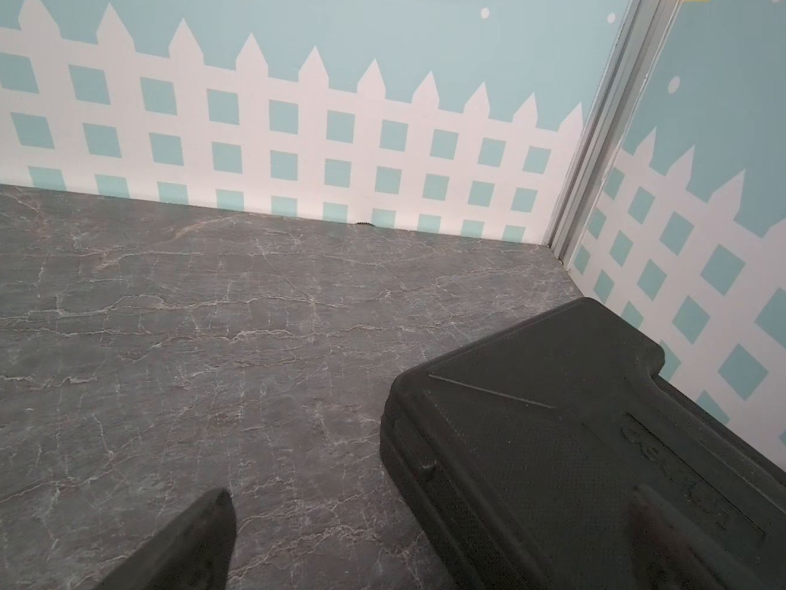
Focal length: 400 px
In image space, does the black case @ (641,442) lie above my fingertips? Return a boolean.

True

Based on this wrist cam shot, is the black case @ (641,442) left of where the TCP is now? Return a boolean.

False

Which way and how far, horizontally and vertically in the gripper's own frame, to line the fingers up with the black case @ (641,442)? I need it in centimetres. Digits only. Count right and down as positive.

(10.7, 6.7)

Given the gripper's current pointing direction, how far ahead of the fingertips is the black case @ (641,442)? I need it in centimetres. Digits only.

8.9

